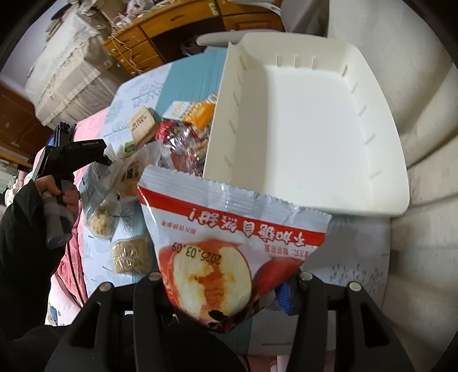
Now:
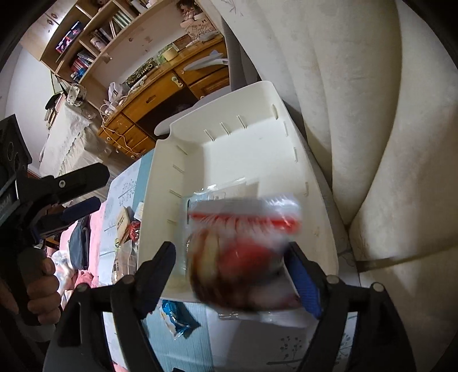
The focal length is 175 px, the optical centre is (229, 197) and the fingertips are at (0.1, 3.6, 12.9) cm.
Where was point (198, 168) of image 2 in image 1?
[260, 86]
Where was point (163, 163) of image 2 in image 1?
[231, 65]
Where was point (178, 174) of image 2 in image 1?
[238, 83]
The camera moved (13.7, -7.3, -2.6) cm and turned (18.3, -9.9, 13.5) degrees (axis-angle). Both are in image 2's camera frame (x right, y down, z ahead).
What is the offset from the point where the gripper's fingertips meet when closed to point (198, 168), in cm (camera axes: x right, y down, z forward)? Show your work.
Same point in image 1: (260, 86)
Lens distortion: noticeable, but triangulation still works here
Corrected for the turn = (260, 86) rotated by (-18.3, 9.9, -13.5) degrees = (267, 144)
Disparity in x = 267 - 198 = 69 px
Pixels from centre = 267 - 229 = 38 px
Depth = (focal length * move right - pixels from centre * move ahead) / disparity = (175 * 13.7 - 38 * (-2.6)) / 69 = (2397.5 - (-98.8)) / 69 = 2496.3 / 69 = 36.2 cm
Right of the camera ≈ -6.7 cm
Down from the camera ≈ -5.9 cm
From the fingertips = (right, down, depth) - fingertips = (-6.7, -5.9, 36.2) - (0.1, 3.6, 12.9) = (-6.8, -9.5, 23.3) cm
Is that point where the fingertips would close? no
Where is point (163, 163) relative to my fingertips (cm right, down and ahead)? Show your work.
Same point in image 1: (231, 65)
Lens distortion: noticeable, but triangulation still works here
Corrected for the turn = (231, 65) rotated by (-18.3, 9.9, -13.5) degrees = (238, 136)
Disparity in x = 238 - 163 = 75 px
Pixels from centre = 238 - 229 = 9 px
Depth = (focal length * move right - pixels from centre * move ahead) / disparity = (175 * 13.7 - 9 * (-2.6)) / 75 = (2397.5 - (-23.4)) / 75 = 2420.9 / 75 = 32.3 cm
Right of the camera ≈ -13.1 cm
Down from the camera ≈ -6.6 cm
From the fingertips = (right, down, depth) - fingertips = (-13.1, -6.6, 32.3) - (0.1, 3.6, 12.9) = (-13.2, -10.2, 19.4) cm
Is that point where the fingertips would close? no
